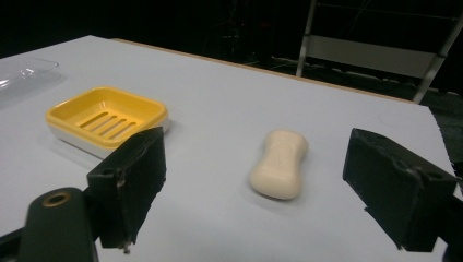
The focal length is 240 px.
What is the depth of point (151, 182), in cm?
8.2
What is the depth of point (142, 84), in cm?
42.8
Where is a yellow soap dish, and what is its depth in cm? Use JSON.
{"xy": [94, 121], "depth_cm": 31.4}
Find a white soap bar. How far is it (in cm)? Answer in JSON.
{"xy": [275, 178], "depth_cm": 22.3}
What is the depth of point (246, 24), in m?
1.715
